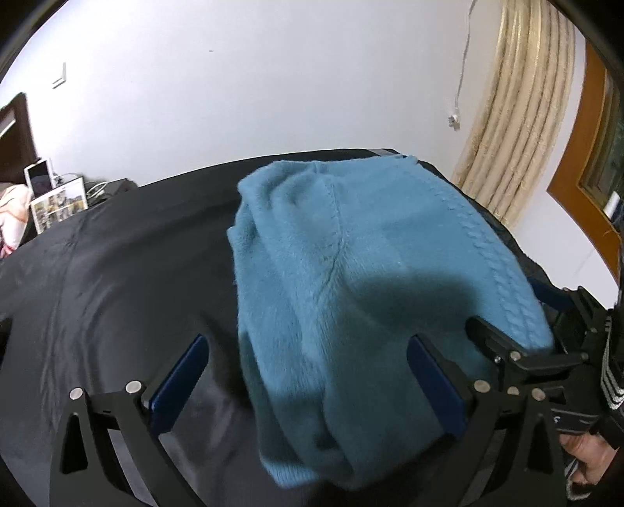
How far do you reckon the folded blue sweater at (351, 281) is from the bed at (117, 273), in centimeters?
Answer:
Approximately 22.4 centimeters.
Estimate the camera's range to the bed at (117, 273). I need it in centimeters.
Answer:
Estimated at 18.8 centimeters.
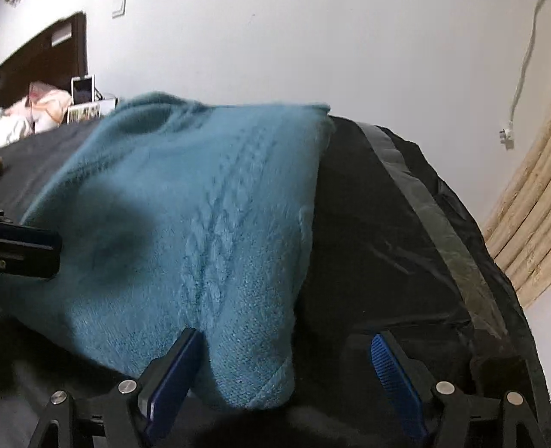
How far do you reckon the black glossy sheet-covered worktop at (392, 240) is from point (347, 142), in centimeters?
Answer:
Approximately 21.3 centimeters.
Estimate the camera's range to point (347, 142). I need it in centimeters.
Answer:
Estimated at 38.0 centimeters.
